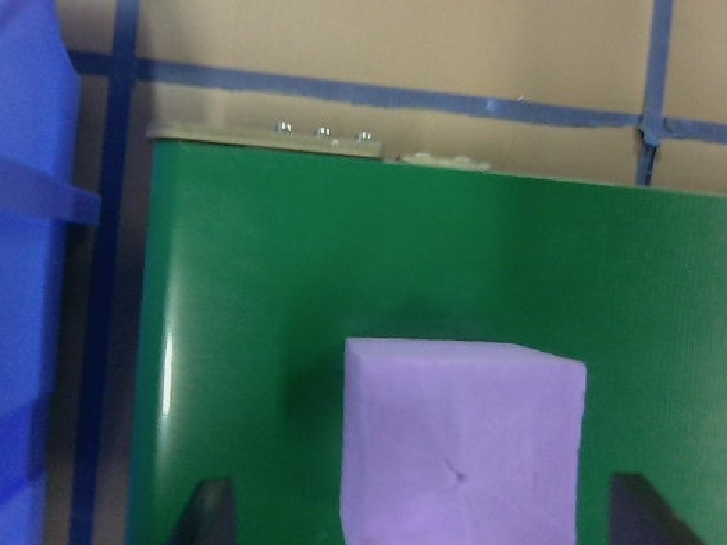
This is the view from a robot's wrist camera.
What's the distance to the block at (460, 480) from the camera position?
a: 12 centimetres
b: 25 centimetres
c: 18 centimetres
=> c: 18 centimetres
If I'm looking through this camera, how far away is the surface at (570, 43)?
a: 14 centimetres
b: 30 centimetres
=> b: 30 centimetres
Distance of the surface at (282, 245) from camera < 9 centimetres?
a: No
b: Yes
=> a: No
Which is nearer to us in this shot, the surface at (339, 260) or the surface at (360, 99)?
a: the surface at (339, 260)
b: the surface at (360, 99)
=> a: the surface at (339, 260)
Depth reading at the surface at (63, 440)?
a: 18 centimetres
b: 28 centimetres
c: 44 centimetres
d: 70 centimetres
=> b: 28 centimetres
